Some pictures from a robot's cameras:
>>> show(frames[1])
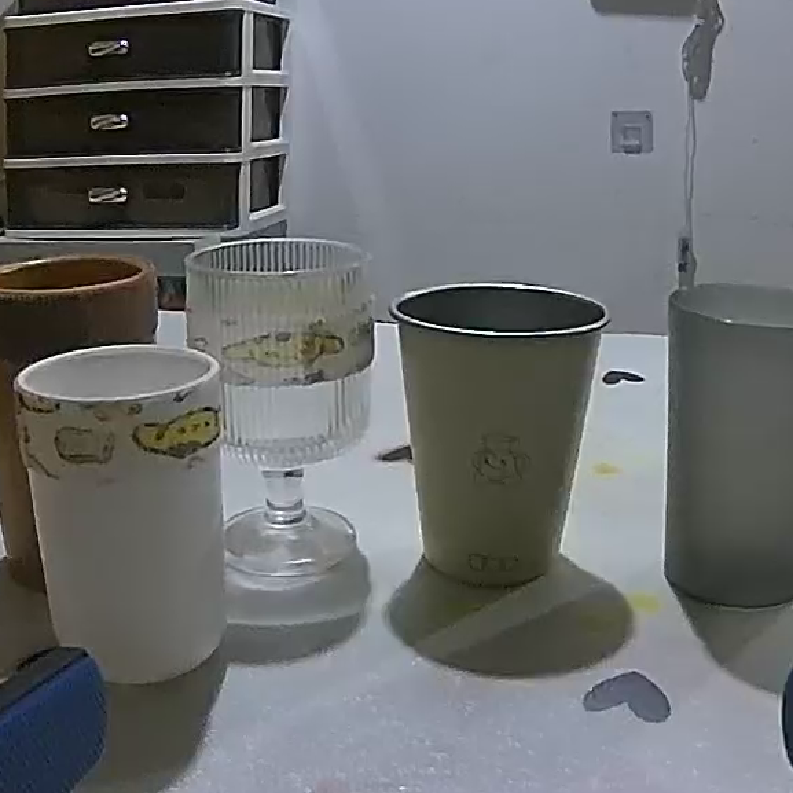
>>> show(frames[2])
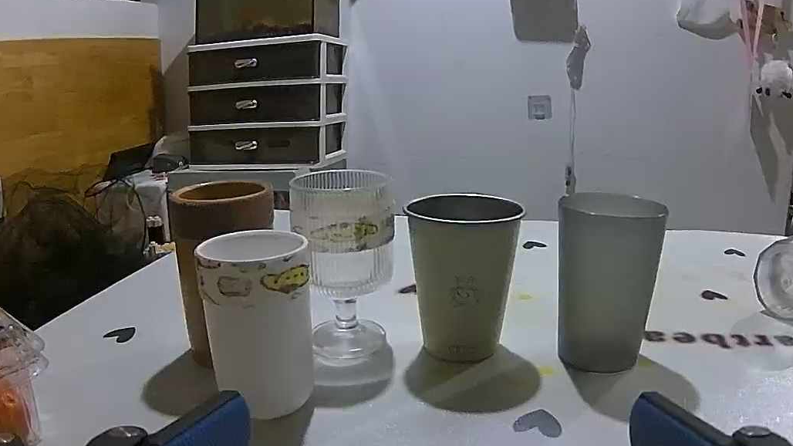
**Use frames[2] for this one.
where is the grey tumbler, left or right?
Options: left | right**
right

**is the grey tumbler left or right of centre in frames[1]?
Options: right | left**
right

